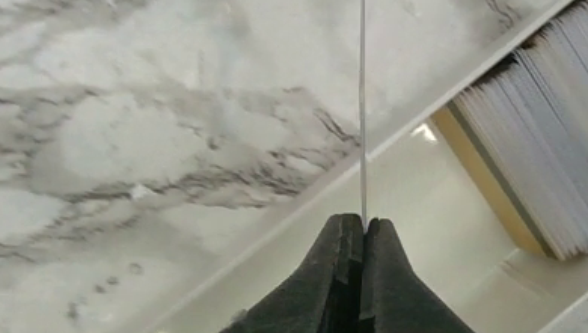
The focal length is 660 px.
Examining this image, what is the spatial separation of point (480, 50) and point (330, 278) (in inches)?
9.62

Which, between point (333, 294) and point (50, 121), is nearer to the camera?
point (333, 294)

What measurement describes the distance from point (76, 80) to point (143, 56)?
33 millimetres

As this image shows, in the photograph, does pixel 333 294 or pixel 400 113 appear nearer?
pixel 333 294

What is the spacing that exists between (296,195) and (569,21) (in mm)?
151

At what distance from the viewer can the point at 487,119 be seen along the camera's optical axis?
267mm

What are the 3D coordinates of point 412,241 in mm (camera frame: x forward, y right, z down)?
(323, 59, 38)

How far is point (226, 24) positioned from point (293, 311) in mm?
249

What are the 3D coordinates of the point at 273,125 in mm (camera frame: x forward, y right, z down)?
(324, -9, -20)

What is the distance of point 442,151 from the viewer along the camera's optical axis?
320mm

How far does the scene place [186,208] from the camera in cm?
32.7

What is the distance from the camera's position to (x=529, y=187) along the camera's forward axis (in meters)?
0.269

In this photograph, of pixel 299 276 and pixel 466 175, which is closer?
pixel 299 276

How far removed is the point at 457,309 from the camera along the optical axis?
0.320 meters

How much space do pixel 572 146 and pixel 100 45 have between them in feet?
0.730

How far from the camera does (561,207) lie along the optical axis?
26.9cm

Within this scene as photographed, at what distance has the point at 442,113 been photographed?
306 mm

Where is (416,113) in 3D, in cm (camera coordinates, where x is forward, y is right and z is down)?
(31.8, 6.1, -2.6)

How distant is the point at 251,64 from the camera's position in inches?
12.70

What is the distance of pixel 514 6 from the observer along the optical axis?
0.317 metres

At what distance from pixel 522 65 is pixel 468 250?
103 millimetres
